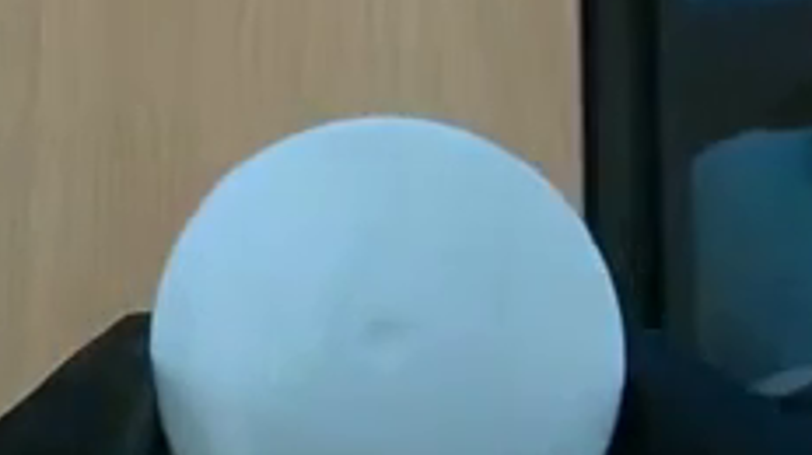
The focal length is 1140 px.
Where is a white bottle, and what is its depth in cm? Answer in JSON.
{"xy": [390, 348], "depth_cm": 9.2}
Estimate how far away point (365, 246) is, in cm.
9.4
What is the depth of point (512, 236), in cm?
9.4
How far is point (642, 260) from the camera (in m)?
0.205
